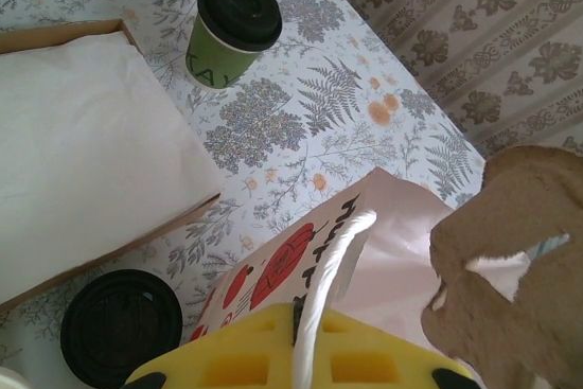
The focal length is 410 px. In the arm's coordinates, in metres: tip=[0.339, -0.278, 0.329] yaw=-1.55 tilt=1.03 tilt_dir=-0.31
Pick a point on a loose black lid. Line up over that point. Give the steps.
Loose black lid: at (121, 327)
Where the gripper would land: (120, 377)
Gap right in the image ≈ -0.008 m
Gap up in the image ≈ 0.036 m
Image right, in the arm's axes = (cos(yaw), sin(yaw)) = (cos(-1.55), sin(-1.55)) = (0.021, -1.000)
Image up, in the arm's axes = (-sin(yaw), cos(yaw)) = (1.000, 0.021)
Move = gap right · image right + gap up · image up = -0.008 · (0.021, -1.000) + 0.036 · (1.000, 0.021) = (0.036, 0.009) m
Target = tip + move = (0.339, -0.278) + (0.036, 0.009) = (0.375, -0.269) m
Distance to move = √(0.036² + 0.009²) = 0.037 m
Lined up to begin with (within 0.02 m)? 0.037 ≥ 0.02, so no
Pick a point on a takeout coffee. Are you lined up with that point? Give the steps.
Takeout coffee: at (232, 26)
Where the gripper would land: (120, 377)
Gap right in the image ≈ 0.033 m
Gap up in the image ≈ 0.295 m
Image right, in the arm's axes = (cos(yaw), sin(yaw)) = (cos(-1.55), sin(-1.55)) = (0.021, -1.000)
Image up, in the arm's axes = (-sin(yaw), cos(yaw)) = (1.000, 0.021)
Move = gap right · image right + gap up · image up = 0.033 · (0.021, -1.000) + 0.295 · (1.000, 0.021) = (0.296, -0.027) m
Target = tip + move = (0.339, -0.278) + (0.296, -0.027) = (0.635, -0.305) m
Distance to move = √(0.296² + (-0.027)²) = 0.297 m
Lined up (within 0.02 m)? 0.297 ≥ 0.02, so no
